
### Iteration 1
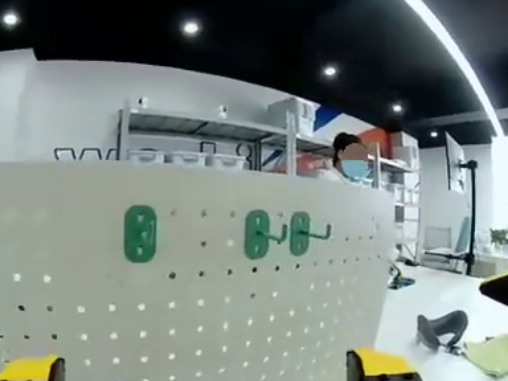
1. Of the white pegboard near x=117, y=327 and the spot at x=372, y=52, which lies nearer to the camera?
the white pegboard near x=117, y=327

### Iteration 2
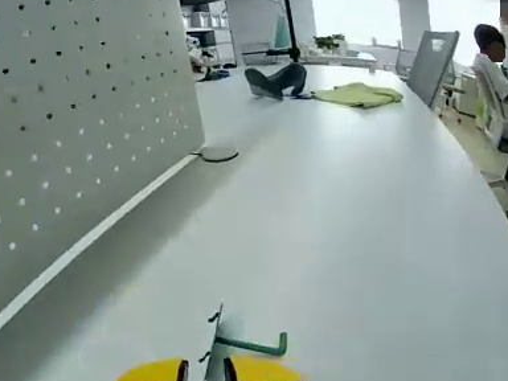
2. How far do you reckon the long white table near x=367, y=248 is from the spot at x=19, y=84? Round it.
30 centimeters
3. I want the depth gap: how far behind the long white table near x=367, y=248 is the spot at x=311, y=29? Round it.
470 centimeters
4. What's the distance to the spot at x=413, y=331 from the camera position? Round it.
14 centimeters
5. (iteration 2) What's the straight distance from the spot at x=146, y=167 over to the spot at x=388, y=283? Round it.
27 centimeters
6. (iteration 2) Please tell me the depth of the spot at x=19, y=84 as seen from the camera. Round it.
14 centimeters
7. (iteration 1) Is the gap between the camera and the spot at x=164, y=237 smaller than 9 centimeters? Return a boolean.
false
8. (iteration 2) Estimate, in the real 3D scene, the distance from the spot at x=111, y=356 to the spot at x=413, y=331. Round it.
19 centimeters
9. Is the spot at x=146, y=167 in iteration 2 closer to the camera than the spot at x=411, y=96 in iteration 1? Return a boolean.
true
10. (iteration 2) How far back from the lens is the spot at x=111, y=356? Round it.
13 centimeters
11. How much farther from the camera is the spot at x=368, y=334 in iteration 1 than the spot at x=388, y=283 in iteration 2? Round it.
19 centimeters
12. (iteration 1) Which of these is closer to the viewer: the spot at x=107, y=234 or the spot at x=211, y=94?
the spot at x=107, y=234
